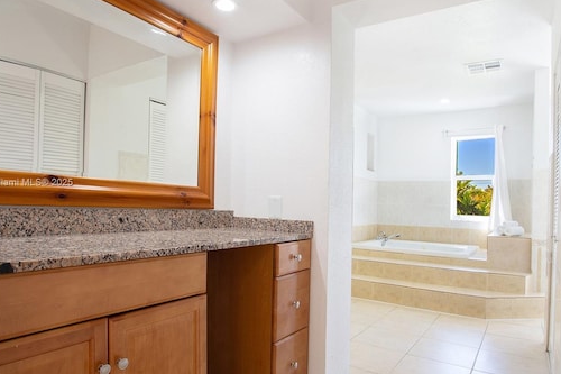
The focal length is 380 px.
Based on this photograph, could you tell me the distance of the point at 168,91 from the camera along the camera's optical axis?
6.64ft

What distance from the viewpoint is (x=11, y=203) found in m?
1.39

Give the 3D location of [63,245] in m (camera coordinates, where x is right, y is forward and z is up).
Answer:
(-0.70, 1.26, -0.19)

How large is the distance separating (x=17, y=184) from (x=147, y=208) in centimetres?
57

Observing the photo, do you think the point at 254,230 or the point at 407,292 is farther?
the point at 407,292

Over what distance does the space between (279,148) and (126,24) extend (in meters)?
0.98

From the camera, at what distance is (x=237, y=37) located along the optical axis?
7.51 feet

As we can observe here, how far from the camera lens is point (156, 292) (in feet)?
4.23

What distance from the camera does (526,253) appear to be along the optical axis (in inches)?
150

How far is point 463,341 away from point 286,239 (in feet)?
6.39

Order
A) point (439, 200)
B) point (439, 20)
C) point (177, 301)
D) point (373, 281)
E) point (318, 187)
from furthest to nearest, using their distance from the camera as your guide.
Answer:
1. point (439, 200)
2. point (373, 281)
3. point (439, 20)
4. point (318, 187)
5. point (177, 301)

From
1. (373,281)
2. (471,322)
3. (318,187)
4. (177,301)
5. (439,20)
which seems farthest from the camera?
(373,281)

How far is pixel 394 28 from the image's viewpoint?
2834mm

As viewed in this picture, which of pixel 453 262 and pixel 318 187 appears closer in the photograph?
pixel 318 187

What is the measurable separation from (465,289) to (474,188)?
1.94m

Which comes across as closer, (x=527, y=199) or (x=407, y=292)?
(x=407, y=292)

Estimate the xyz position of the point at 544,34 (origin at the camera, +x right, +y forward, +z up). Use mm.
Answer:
(1993, 2840, 1150)

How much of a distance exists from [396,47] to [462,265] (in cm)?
239

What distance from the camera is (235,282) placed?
1.93m

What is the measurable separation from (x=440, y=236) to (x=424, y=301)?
178 cm

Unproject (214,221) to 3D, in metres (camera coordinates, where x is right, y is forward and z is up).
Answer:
(-0.37, 2.21, -0.20)

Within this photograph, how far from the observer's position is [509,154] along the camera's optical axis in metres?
4.93

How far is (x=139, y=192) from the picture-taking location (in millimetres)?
1816
